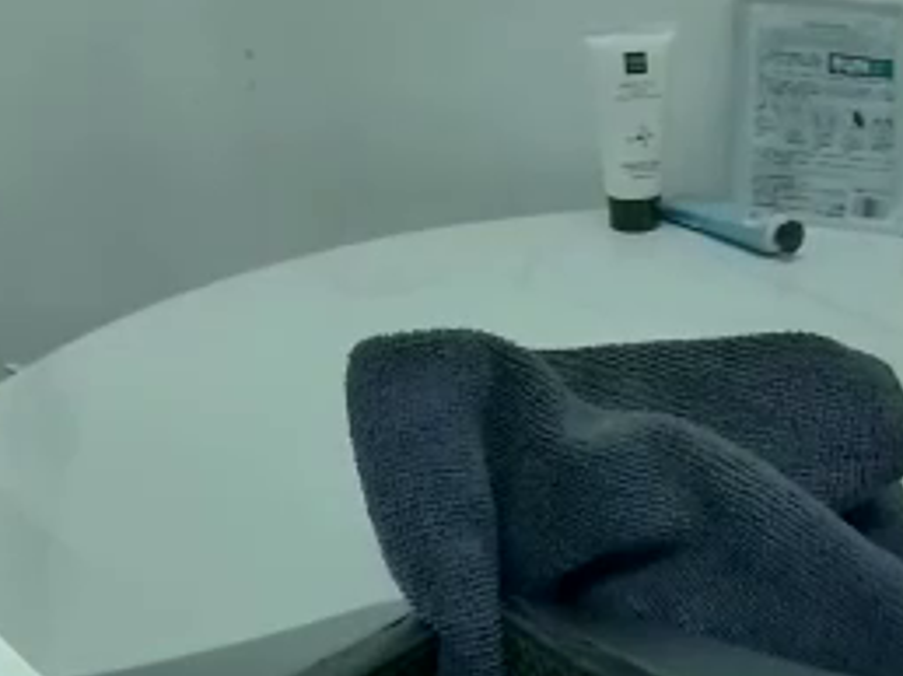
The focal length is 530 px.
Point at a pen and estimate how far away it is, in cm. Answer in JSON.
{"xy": [733, 218], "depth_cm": 27.2}
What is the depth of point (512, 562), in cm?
10.4
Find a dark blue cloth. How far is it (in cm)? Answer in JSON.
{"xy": [705, 478], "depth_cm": 10.1}
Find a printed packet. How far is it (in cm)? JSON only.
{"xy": [817, 113], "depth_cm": 27.3}
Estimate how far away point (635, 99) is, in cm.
27.0
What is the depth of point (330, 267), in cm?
32.8
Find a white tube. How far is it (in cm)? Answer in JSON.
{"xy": [624, 134], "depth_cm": 28.0}
